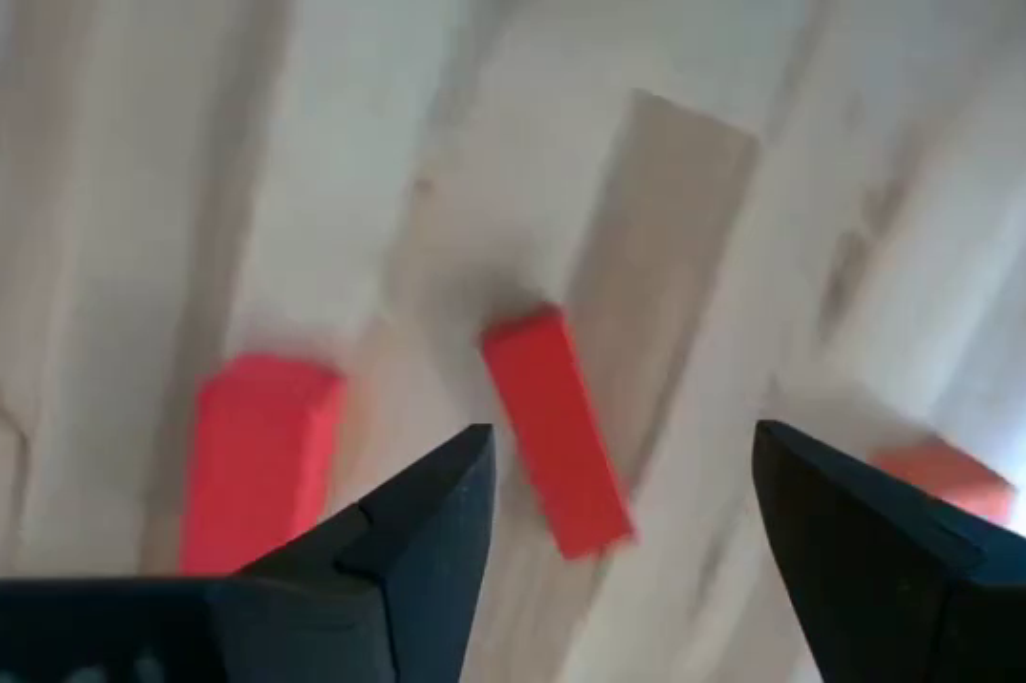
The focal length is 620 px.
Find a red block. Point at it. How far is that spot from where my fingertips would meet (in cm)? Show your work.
Where the fingertips would meet: pixel (629, 448), depth ≈ 10.9 cm
Red block: pixel (529, 346), depth ≈ 17.6 cm
Forward = object depth - fingertip depth = 17.6 - 10.9 = 6.7 cm
Right of the fingertips ≈ -2.2 cm
Down from the fingertips ≈ -1.7 cm
Distance = √(forward² + right² + down²) = √(6.7² + (-2.2)² + (-1.7)²) = 7.3 cm
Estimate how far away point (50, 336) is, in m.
0.171
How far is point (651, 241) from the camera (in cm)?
18.1
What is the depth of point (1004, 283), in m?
0.195
